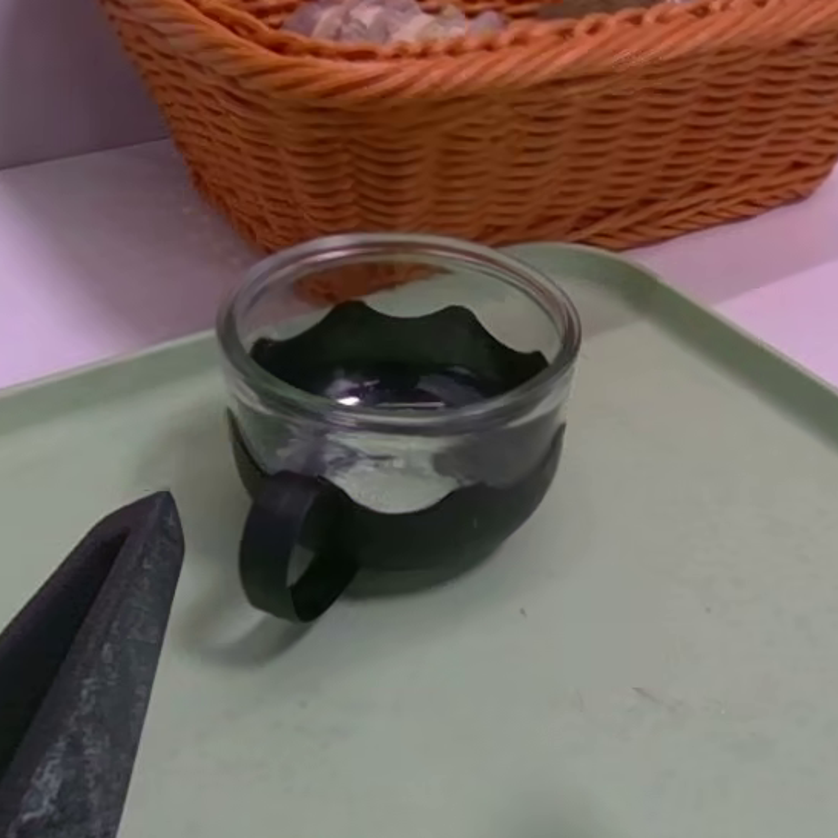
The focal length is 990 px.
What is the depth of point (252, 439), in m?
0.206
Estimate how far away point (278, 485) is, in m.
0.194
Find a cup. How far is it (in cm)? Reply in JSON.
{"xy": [401, 413], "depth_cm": 18.9}
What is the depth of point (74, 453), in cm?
25.1
